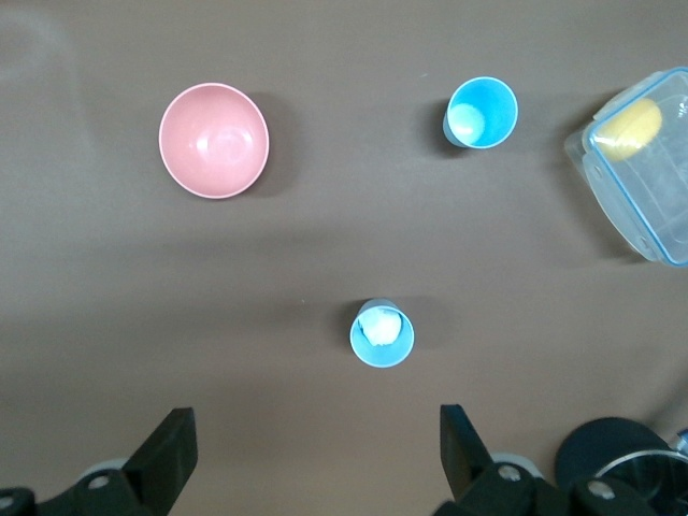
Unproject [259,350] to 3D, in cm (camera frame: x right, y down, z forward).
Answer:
(-12.4, 13.0, 59.4)

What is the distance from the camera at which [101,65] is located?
0.540 metres

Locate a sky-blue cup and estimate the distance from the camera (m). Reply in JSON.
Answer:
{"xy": [482, 112], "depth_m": 0.524}

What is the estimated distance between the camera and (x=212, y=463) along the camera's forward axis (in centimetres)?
62.5

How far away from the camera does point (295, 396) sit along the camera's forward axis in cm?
60.3

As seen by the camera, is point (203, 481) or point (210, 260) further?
point (203, 481)

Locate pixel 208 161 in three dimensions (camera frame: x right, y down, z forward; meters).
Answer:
(-0.180, -0.128, 0.540)

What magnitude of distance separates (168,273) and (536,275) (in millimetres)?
508

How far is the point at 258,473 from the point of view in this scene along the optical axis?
624 millimetres

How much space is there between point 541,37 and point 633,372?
0.468m

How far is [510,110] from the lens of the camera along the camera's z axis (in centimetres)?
46.3

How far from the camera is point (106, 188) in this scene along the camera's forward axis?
1.856 feet

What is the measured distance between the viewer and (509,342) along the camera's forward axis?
578mm

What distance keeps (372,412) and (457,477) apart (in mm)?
502

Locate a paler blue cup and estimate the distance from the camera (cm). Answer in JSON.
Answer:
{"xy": [382, 334], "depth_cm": 55.6}

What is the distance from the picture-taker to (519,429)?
597mm

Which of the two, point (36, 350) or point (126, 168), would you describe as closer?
point (126, 168)

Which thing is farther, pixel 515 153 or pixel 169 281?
pixel 169 281

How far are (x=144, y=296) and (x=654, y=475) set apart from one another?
2.457 feet
